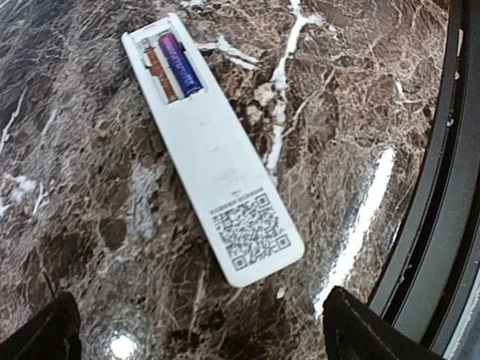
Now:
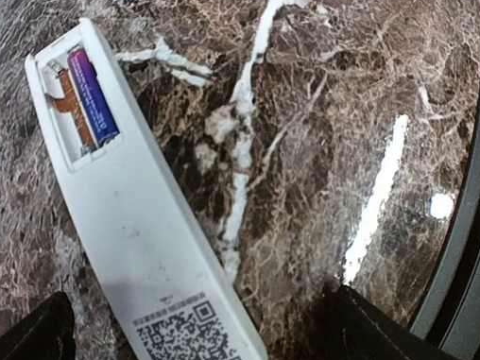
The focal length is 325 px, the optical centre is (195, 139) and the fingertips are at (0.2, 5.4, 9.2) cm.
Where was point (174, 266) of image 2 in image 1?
[242, 170]
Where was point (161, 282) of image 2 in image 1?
[232, 181]
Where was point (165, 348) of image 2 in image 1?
[233, 230]
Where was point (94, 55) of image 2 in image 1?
[182, 37]
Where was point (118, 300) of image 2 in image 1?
[200, 195]
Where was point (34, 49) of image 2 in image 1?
[116, 33]
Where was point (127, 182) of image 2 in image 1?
[209, 117]
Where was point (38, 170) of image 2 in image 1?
[120, 119]
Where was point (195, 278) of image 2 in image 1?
[256, 177]
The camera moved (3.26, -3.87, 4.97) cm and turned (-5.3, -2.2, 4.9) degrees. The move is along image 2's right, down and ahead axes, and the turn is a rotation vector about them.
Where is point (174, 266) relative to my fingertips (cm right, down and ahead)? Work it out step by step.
Same point in image 1: (242, 170)
Lens distortion: small
Without the rotation = (242, 170) rotated by (5.3, 2.2, -4.9) degrees = (256, 135)
Shift in y = 135 - 266 = -131 px
Pixels from centre = 135 - 139 = -4 px
Depth = (focal length × move down - pixels from centre × move ahead) / shift = (325 × (-3.87) - (-4) × 4.97) / (-131) = (-1257.75 - (-19.88)) / (-131) = -1237.87 / (-131) = 9.4 cm
Right of the camera ≈ -0.6 cm
Down from the camera ≈ 3.9 cm
From the fingertips = (right, down, depth) - fingertips = (-0.6, 3.9, 9.4) - (0.2, 5.4, 9.2) = (-0.8, -1.5, 0.2) cm
Is that point where the fingertips would close? maybe
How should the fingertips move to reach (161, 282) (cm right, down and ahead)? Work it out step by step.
Same point in image 1: (232, 181)
Lens distortion: too large to triangulate
Depth ≈ 8.9 cm
Right of the camera ≈ -1.0 cm
Down from the camera ≈ 4.2 cm
From the fingertips = (right, down, depth) - fingertips = (-1.0, 4.2, 8.9) - (0.2, 5.4, 9.2) = (-1.2, -1.2, -0.3) cm
Is that point where the fingertips would close? maybe
